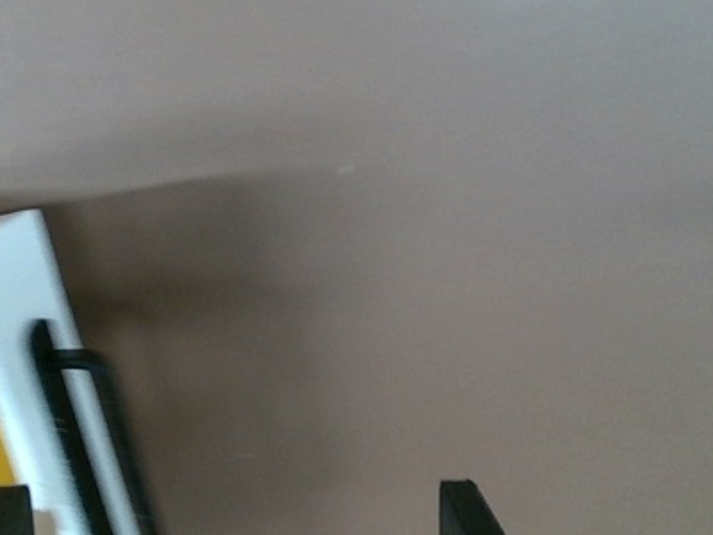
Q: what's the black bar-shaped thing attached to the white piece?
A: It's a handle.
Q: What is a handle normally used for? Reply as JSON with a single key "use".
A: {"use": "gripping something to pull, open or move it"}
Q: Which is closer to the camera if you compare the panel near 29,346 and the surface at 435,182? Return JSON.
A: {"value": "panel near 29,346"}
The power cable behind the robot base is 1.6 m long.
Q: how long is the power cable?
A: The power cable is 1.6 m long.
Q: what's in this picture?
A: A mostly plain beige-grey surface with a white panel carrying a black handle at the left, a bit of yellow at the left edge, and dark gripper tips at the bottom.
